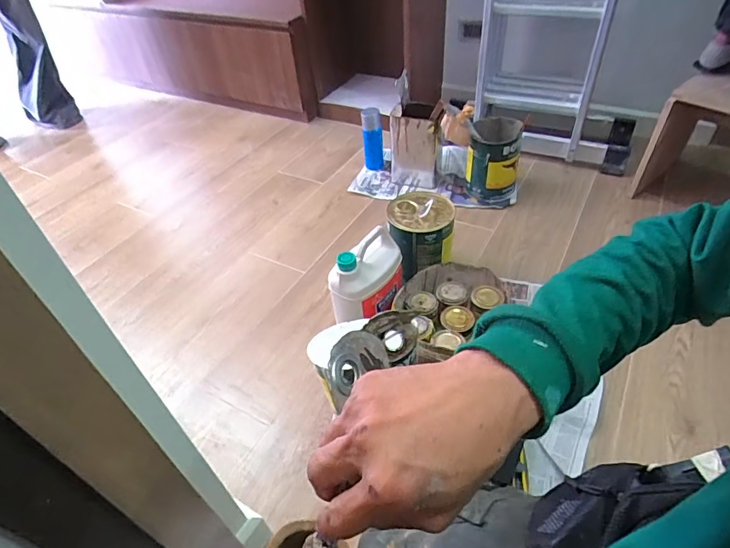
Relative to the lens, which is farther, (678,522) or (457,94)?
(457,94)

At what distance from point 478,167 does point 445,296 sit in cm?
55.5

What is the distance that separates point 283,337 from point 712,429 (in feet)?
3.00

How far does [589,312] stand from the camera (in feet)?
0.95

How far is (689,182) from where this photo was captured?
1618mm

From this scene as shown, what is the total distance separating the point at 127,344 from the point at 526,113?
1.51 meters

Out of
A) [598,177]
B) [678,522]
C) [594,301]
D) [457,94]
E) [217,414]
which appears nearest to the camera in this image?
[594,301]

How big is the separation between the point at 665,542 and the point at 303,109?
188.5cm

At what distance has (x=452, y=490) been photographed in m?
0.22

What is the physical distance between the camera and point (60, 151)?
1.99 meters

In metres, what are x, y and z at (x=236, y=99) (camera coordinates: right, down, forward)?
(-0.585, -0.794, 2.057)

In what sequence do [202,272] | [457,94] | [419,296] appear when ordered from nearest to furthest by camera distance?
[419,296]
[202,272]
[457,94]

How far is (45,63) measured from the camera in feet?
6.48

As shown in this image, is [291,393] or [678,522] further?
[291,393]

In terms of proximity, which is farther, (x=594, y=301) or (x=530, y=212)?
(x=530, y=212)

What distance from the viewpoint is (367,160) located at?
1637 millimetres

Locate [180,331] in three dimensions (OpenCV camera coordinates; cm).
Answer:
(-47.8, 15.0, 117.2)

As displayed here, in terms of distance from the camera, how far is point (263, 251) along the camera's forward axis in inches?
53.77

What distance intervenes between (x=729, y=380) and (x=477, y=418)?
912 mm

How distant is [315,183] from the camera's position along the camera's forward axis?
1.65 metres

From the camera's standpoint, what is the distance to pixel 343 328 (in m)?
0.84

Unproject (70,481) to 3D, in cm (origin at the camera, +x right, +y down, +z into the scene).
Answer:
(-22.9, 16.2, 35.2)

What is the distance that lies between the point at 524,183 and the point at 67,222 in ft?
5.07
